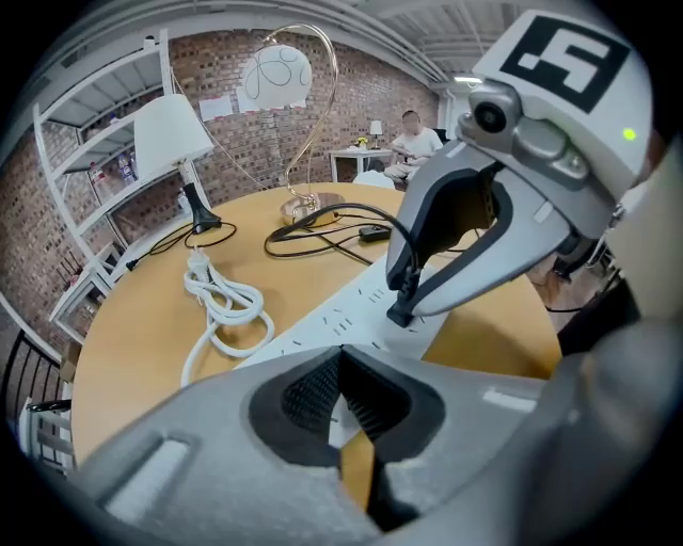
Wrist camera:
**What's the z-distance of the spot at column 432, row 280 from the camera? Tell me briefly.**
The camera is 3.4 inches from the spot at column 432, row 280.

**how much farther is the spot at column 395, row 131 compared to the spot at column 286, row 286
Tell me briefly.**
Close to 91.2 inches.

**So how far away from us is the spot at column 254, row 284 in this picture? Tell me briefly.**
Depth: 8.2 inches.

